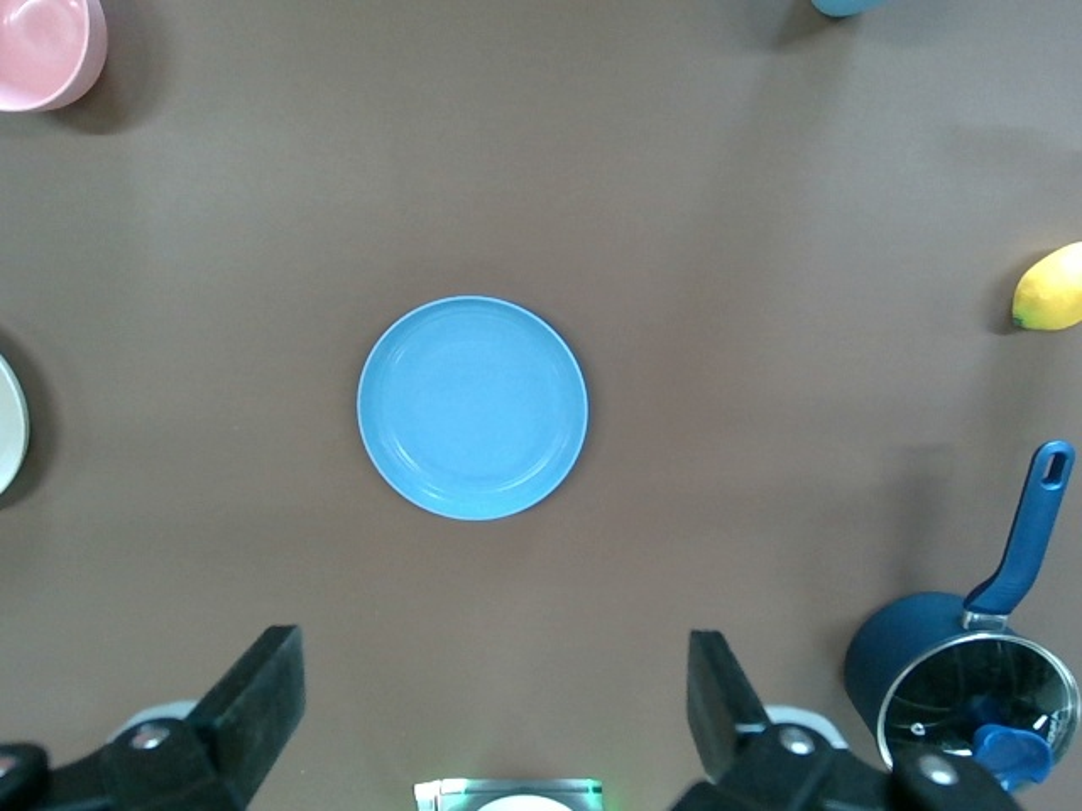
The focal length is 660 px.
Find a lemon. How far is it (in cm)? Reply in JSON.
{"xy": [1050, 288], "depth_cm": 52.3}
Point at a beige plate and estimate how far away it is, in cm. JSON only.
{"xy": [9, 424], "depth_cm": 57.8}
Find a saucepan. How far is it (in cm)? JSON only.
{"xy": [971, 668], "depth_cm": 55.5}
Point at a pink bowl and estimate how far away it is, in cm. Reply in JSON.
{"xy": [44, 49], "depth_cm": 52.5}
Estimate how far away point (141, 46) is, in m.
0.528
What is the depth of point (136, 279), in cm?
56.9
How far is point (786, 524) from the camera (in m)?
0.610
